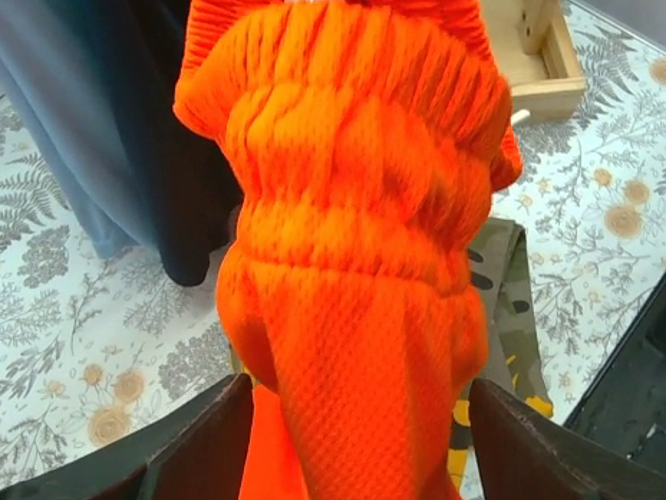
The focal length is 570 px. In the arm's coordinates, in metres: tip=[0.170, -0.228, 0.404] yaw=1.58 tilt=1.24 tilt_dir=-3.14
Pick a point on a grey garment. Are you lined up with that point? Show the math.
Grey garment: pixel (26, 30)
Going straight down, the gripper lands at: (359, 388)
Offset right in the image ≈ -0.203 m
Offset up in the image ≈ 0.246 m
Image right, in the arm's axes = (cos(yaw), sin(yaw)) = (cos(1.58), sin(1.58)) = (-0.009, 1.000)
Image up, in the arm's axes = (-sin(yaw), cos(yaw)) = (-1.000, -0.009)
Move = offset right * image right + offset up * image up = -0.203 * (-0.009, 1.000) + 0.246 * (-1.000, -0.009) = (-0.244, -0.205) m
Target = tip + move = (0.170, -0.228) + (-0.244, -0.205) = (-0.074, -0.433) m
Length of the move = sqrt((-0.244)^2 + (-0.205)^2) = 0.319 m
Lined up (within 0.02 m)? 0.319 >= 0.02, so no
